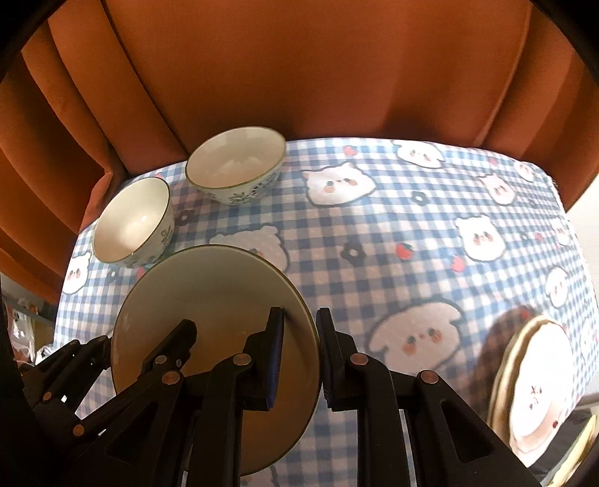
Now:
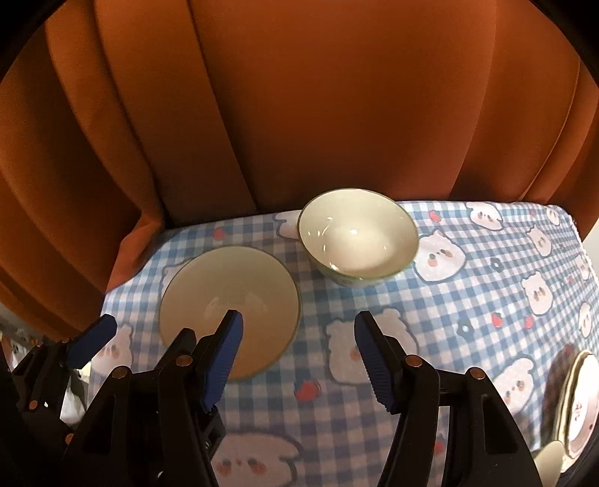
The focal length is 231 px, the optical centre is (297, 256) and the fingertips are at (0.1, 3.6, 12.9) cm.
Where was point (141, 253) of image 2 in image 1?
[102, 197]
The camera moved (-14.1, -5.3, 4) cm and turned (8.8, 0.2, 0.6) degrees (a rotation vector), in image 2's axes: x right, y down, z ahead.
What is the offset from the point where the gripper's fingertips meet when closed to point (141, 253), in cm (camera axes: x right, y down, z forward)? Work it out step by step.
Same point in image 1: (102, 197)
Lens distortion: too large to triangulate
Estimated depth ≈ 27.2 cm
Right of the camera ≈ -22.1 cm
Down from the camera ≈ -0.5 cm
From the fingertips = (right, down, depth) - fingertips = (-22.1, -0.5, 27.2) - (0.1, 3.6, 12.9) = (-22.2, -4.1, 14.3) cm
Would closing now pinch that exact spot? no
